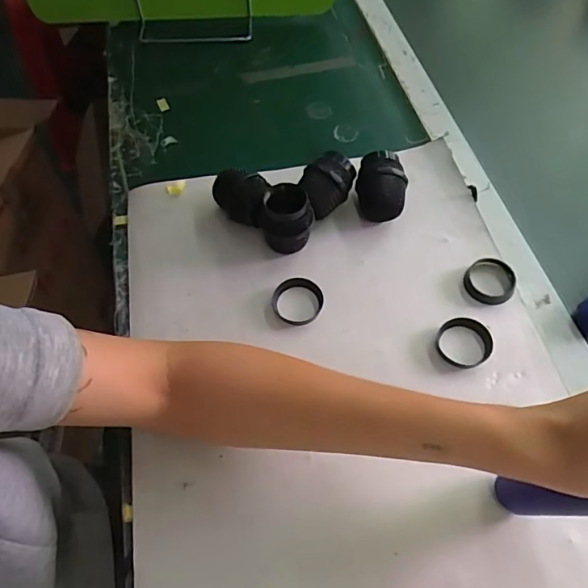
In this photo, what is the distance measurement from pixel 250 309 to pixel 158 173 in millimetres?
193

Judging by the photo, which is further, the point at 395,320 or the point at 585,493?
the point at 395,320

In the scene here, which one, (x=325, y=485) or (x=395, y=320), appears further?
(x=395, y=320)

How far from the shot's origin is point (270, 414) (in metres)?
0.292

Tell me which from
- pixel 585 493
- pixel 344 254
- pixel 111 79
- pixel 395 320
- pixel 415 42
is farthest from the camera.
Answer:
pixel 415 42

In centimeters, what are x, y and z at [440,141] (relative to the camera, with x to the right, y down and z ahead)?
(15.8, -16.4, 50.4)

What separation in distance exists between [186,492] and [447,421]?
0.199 meters

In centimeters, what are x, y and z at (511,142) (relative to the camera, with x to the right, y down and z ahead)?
(55.5, -38.6, 119.1)

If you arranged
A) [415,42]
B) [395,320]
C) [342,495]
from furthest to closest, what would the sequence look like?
1. [415,42]
2. [395,320]
3. [342,495]

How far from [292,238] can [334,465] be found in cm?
19.1

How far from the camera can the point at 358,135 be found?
52.8cm

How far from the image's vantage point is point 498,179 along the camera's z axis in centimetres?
126.9

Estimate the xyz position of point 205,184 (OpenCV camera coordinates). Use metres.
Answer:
(-0.093, -0.115, 0.490)

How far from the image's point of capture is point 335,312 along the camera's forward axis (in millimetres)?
407

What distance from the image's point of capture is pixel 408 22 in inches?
43.18

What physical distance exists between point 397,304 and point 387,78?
0.330m

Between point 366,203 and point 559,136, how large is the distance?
3.025 ft

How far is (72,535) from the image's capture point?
1.307 feet

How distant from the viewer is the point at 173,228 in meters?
0.468

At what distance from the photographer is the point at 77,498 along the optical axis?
1.371ft

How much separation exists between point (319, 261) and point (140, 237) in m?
0.180

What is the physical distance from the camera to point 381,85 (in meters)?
0.582

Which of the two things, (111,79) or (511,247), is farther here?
(111,79)
